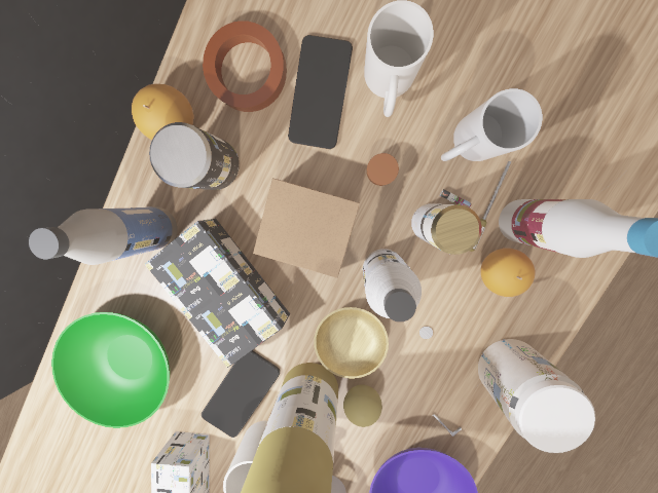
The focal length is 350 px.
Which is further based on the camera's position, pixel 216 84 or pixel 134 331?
pixel 134 331

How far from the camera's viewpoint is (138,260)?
54.0cm

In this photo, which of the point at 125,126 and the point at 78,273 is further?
the point at 125,126

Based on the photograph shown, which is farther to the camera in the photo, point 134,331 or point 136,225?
point 134,331

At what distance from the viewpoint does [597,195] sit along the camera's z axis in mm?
483

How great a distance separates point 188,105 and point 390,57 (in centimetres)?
27.8

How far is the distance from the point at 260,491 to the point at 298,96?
18.05 inches

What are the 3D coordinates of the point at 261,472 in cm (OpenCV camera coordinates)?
(-6.3, 21.2, 32.9)

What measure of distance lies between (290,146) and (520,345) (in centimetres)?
42.7

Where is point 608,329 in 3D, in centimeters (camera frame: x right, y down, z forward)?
(99.5, 29.5, 125.3)

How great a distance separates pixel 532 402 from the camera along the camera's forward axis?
1.288 feet

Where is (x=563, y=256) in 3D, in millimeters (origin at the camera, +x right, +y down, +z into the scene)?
(332, 14, 496)

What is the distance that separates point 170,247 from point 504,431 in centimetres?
56.0

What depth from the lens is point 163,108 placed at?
0.441m

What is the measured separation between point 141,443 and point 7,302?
41.0 cm

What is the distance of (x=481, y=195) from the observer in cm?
49.3

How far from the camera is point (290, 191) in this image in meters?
0.448

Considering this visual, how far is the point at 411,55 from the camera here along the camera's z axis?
1.529 feet

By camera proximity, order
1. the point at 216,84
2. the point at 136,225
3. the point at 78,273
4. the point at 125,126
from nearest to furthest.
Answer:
the point at 136,225, the point at 216,84, the point at 78,273, the point at 125,126

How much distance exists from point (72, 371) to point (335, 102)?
562 millimetres

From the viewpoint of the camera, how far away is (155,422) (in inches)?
22.59

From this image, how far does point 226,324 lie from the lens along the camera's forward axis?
1.561 ft

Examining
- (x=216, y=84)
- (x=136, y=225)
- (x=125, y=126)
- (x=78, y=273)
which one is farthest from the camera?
(x=125, y=126)
